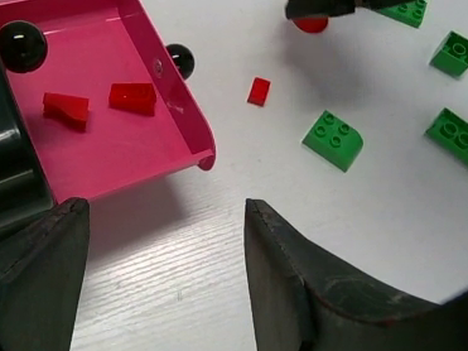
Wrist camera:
1. Which way does the dark knob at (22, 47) have to go in the picture to reach the small red lego at (63, 107)? Up or down?
A) down
B) up
A
2. Keeping the dark knob where it is, which way must the pink container at (104, 41) be moved to reach it, right or left?
A) right
B) left
B
3. Which direction on screen, down or up, brings the small red lego at (63, 107) to the pink container at (104, 41)?
A) up
B) down
A
